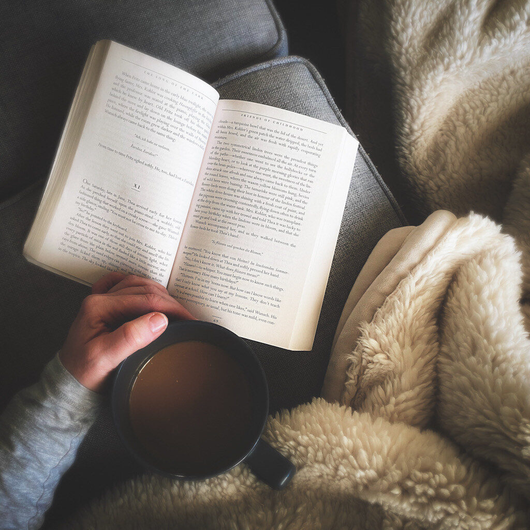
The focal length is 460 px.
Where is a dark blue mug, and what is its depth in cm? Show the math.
Position in the image: (259, 404)
Edge pixels: (135, 352), (294, 468)
Apparent size = √((294 - 135)² + (468 - 352)²) = 197 px
Real size ≈ 14.1 cm
Distance from the camera = focal length · real size / apparent size = 460 · 14.1 / 197 = 32.9 cm
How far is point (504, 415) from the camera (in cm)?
30.7
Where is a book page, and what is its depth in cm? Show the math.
Position in the image: (263, 222)
Edge pixels: (242, 335), (284, 112)
Apparent size = √((284 - 242)² + (335 - 112)²) = 227 px
Real size ≈ 19.4 cm
Distance from the camera = focal length · real size / apparent size = 460 · 19.4 / 227 = 39.3 cm
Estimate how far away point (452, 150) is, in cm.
45.4
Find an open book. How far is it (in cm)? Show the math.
Position in the image: (196, 197)
Edge pixels: (63, 133), (328, 261)
Apparent size = √((328 - 63)² + (261 - 133)²) = 294 px
Real size ≈ 24.8 cm
Distance from the camera = focal length · real size / apparent size = 460 · 24.8 / 294 = 38.8 cm
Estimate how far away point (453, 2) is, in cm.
42.4
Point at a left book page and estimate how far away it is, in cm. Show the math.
Position in the image: (123, 168)
Edge pixels: (83, 282), (159, 62)
Apparent size = √((159 - 83)² + (282 - 62)²) = 233 px
Real size ≈ 19.4 cm
Distance from the camera = focal length · real size / apparent size = 460 · 19.4 / 233 = 38.3 cm
